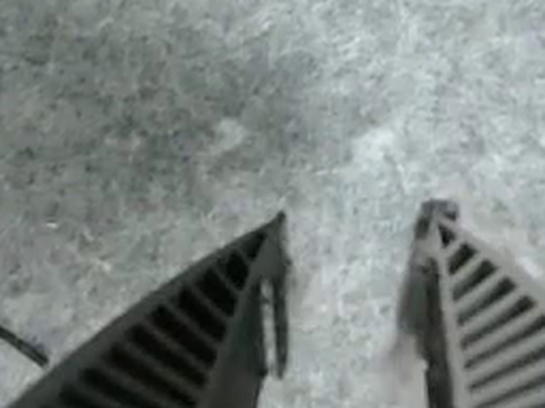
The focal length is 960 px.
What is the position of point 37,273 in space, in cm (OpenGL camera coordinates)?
(-4.0, -1.2, -16.8)

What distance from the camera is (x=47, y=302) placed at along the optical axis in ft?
0.55

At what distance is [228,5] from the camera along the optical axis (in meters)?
0.17

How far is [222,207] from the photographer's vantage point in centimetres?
16.5

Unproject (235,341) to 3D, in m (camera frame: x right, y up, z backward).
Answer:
(-0.004, -0.016, -0.114)

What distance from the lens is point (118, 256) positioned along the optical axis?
0.17 meters

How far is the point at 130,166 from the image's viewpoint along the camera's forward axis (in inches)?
6.57

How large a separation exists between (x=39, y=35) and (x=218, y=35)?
0.03 m

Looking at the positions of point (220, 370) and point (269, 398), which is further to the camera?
point (269, 398)

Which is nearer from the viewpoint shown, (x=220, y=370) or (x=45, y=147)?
(x=220, y=370)

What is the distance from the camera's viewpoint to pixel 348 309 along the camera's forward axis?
163 mm

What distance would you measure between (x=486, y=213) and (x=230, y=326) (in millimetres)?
64

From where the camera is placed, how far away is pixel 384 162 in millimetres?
163

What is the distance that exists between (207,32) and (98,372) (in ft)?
0.26

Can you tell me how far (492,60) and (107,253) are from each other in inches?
2.91

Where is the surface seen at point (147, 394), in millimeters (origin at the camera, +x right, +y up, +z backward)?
(-13, -19, -102)

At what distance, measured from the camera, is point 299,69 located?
165 mm

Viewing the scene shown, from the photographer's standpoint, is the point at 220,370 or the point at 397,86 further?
the point at 397,86

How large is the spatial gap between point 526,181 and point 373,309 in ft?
0.11

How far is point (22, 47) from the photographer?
0.17 m

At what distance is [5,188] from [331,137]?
0.06m
